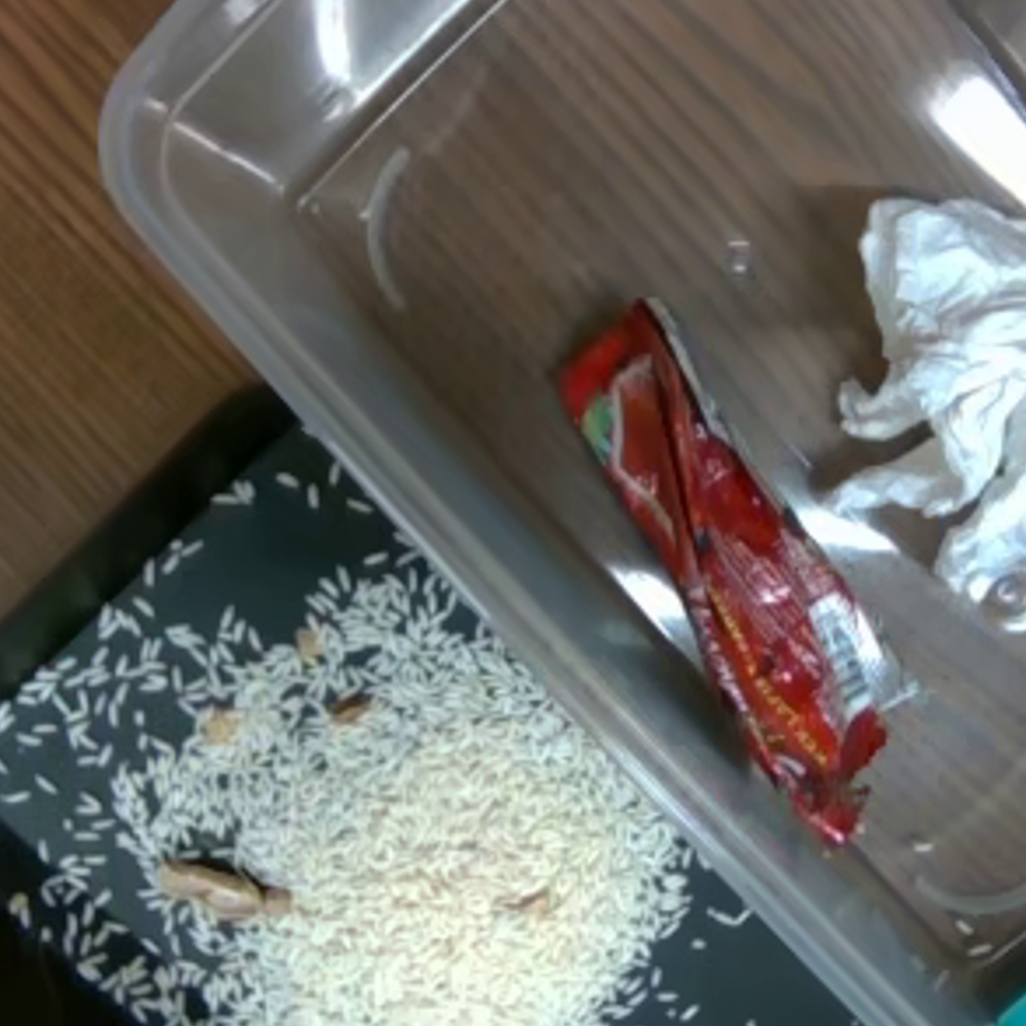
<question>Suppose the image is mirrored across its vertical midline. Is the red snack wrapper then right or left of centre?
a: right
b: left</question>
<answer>b: left</answer>
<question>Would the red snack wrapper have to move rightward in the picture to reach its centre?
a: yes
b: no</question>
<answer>b: no</answer>
